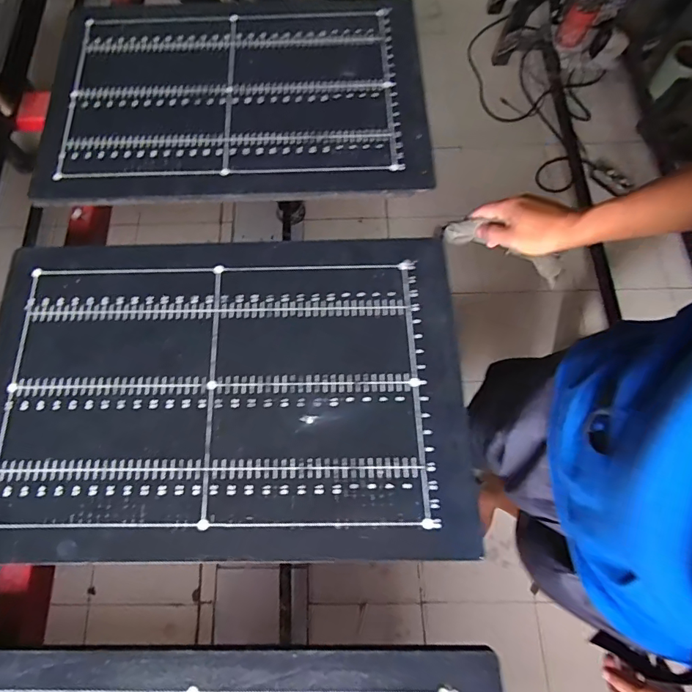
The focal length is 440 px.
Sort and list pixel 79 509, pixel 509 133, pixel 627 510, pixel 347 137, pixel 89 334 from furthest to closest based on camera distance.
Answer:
pixel 509 133 → pixel 347 137 → pixel 89 334 → pixel 79 509 → pixel 627 510

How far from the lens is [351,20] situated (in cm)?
75.4

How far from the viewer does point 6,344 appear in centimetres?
53.2

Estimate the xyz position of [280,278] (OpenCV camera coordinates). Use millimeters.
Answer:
(-91, -92, 588)

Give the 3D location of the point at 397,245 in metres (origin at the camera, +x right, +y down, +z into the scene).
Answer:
(0.067, -0.139, 0.612)

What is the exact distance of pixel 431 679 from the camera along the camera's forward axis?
1.528 feet

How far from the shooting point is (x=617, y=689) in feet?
1.944

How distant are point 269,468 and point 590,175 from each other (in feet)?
5.868

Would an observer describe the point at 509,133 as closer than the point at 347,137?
No

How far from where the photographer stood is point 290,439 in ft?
1.712

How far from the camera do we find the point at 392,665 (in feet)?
1.522

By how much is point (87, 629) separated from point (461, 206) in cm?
188.9

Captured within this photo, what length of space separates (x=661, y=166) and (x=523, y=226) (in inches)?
64.54

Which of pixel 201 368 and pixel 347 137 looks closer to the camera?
pixel 201 368

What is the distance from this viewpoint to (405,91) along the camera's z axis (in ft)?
2.318

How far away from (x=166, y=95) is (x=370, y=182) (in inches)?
14.56

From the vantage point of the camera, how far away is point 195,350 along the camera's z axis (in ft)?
1.796

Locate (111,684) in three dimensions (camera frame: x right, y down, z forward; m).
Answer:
(-0.240, 0.344, 0.438)

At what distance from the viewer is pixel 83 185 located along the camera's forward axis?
61.9 centimetres

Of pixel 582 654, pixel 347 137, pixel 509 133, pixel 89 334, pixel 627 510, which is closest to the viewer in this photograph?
pixel 627 510

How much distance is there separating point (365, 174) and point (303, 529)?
19.36 inches

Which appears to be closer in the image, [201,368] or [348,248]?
[201,368]

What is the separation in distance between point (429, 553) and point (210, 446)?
0.273 meters
